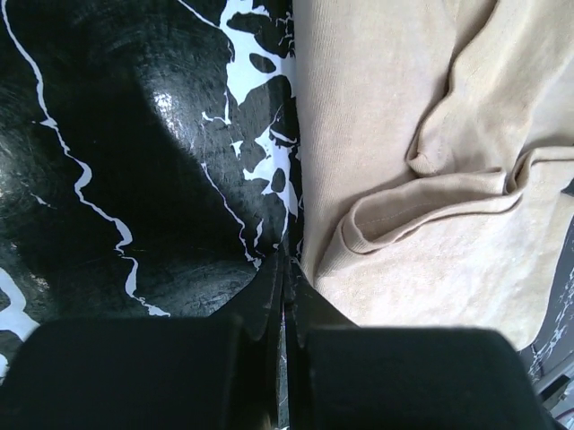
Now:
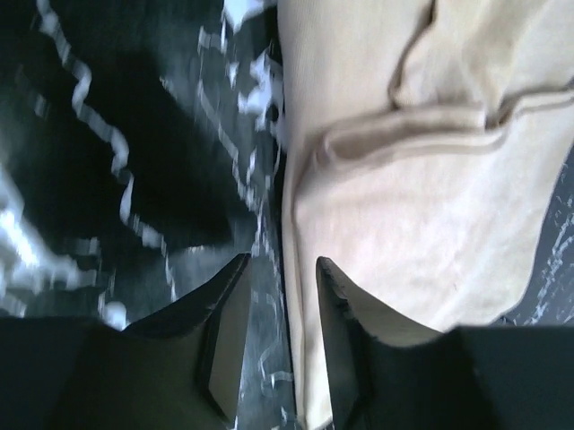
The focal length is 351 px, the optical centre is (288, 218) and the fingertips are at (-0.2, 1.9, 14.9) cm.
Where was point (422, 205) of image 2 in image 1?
[439, 262]
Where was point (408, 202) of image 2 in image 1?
[425, 262]
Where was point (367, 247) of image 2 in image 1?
[383, 305]
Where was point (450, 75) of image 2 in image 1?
[466, 137]
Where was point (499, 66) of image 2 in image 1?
[514, 126]
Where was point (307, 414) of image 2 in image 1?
out of view
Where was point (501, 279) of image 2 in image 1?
[515, 321]
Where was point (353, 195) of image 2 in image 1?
[374, 264]
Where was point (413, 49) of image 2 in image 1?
[431, 117]
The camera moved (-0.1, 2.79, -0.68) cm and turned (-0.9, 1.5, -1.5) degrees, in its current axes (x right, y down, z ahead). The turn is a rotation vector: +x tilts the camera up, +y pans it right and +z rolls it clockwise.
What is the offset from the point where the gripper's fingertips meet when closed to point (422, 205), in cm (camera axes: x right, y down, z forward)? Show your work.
Match in image 1: (439, 262)
Lens distortion: small
With the camera's turn undone = (439, 262) rotated by (0.9, -1.5, 1.5) degrees = (427, 260)
Shift in y = 260 - 205 = 55 px
Pixels from centre = 260 - 218 = 42 px
Depth = (focal length × move down - pixels from centre × move ahead) / shift = (351 × 2.79 - 42 × (-0.68)) / 55 = (979.29 - (-28.56)) / 55 = 1007.85 / 55 = 18.3 cm
Right of the camera = (x - centre x) × depth / focal length = (422 - 288) × 18.3 / 351 = 7.0 cm
Down from the camera = (y - centre y) × depth / focal length = (205 - 218) × 18.3 / 351 = -0.7 cm
From the fingertips = (right, down, depth) - fingertips = (7.0, -0.7, 18.3) - (-0.2, 1.9, 14.9) = (7.2, -2.6, 3.4) cm
Is that point where the fingertips would close? no
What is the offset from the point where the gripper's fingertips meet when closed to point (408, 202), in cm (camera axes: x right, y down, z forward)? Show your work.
Match in image 1: (425, 262)
Lens distortion: small
With the camera's turn undone = (425, 262) rotated by (0.9, -1.5, 1.5) degrees = (413, 259)
Shift in y = 259 - 202 = 57 px
Pixels from centre = 259 - 218 = 41 px
Depth = (focal length × move down - pixels from centre × move ahead) / shift = (351 × 2.79 - 41 × (-0.68)) / 57 = (979.29 - (-27.88)) / 57 = 1007.17 / 57 = 17.7 cm
Right of the camera = (x - centre x) × depth / focal length = (408 - 288) × 17.7 / 351 = 6.1 cm
Down from the camera = (y - centre y) × depth / focal length = (202 - 218) × 17.7 / 351 = -0.8 cm
From the fingertips = (right, down, depth) - fingertips = (6.1, -0.8, 17.7) - (-0.2, 1.9, 14.9) = (6.3, -2.7, 2.8) cm
Is that point where the fingertips would close? no
